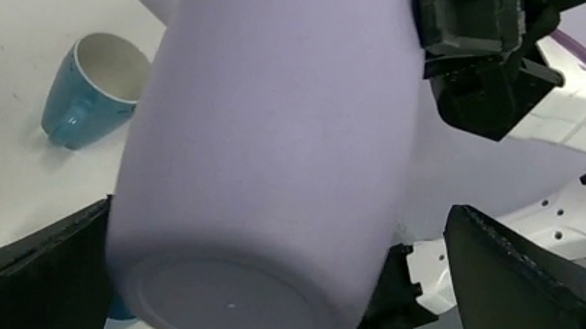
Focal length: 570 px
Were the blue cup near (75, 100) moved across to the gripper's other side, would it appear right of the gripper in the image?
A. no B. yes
B

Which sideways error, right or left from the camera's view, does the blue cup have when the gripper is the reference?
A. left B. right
A

